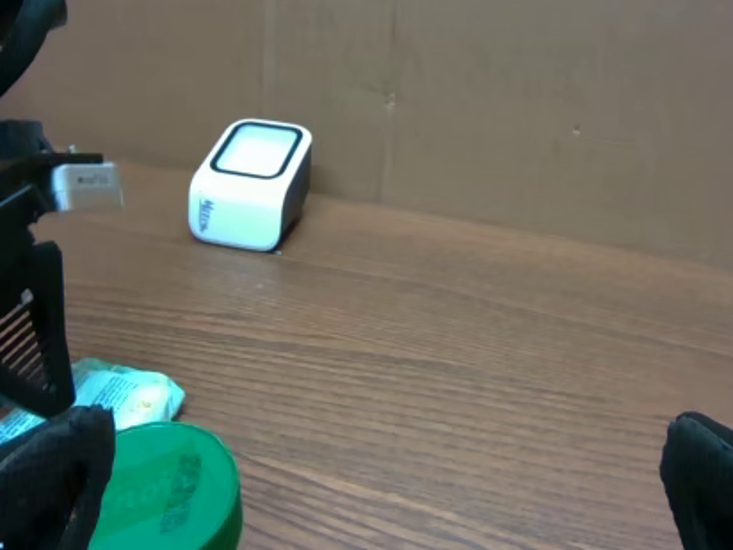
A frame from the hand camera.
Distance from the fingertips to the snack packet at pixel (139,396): 26.9 centimeters.
